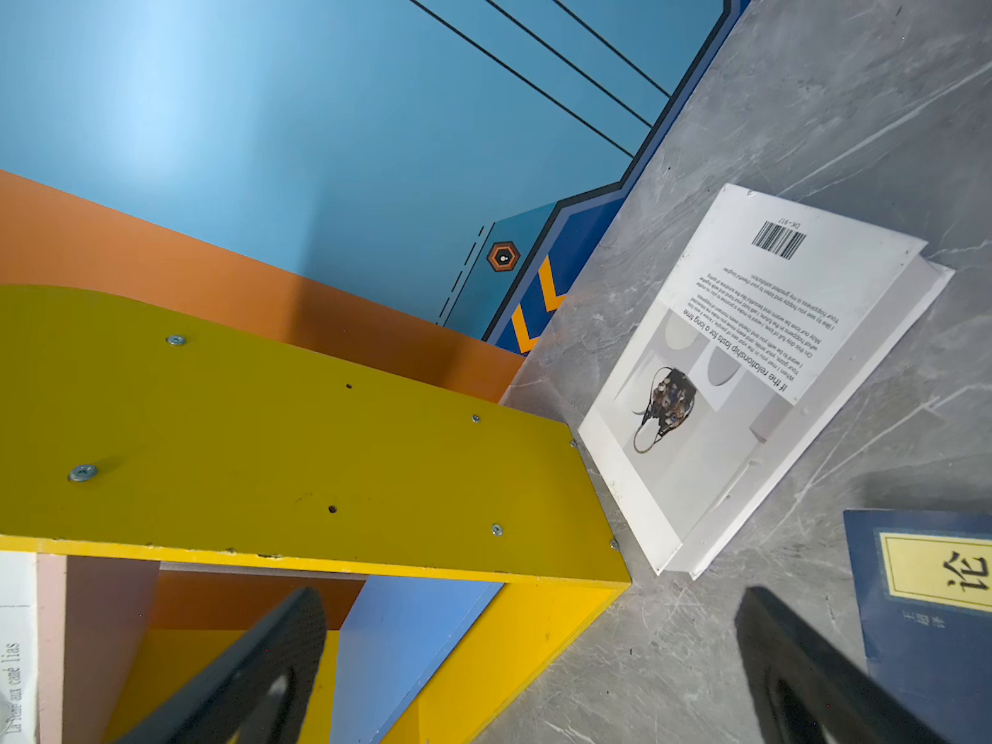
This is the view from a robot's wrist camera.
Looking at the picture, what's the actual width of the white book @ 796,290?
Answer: 16.7 cm
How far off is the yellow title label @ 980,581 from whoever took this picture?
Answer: 20.3 cm
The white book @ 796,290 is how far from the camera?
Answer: 28.8 cm
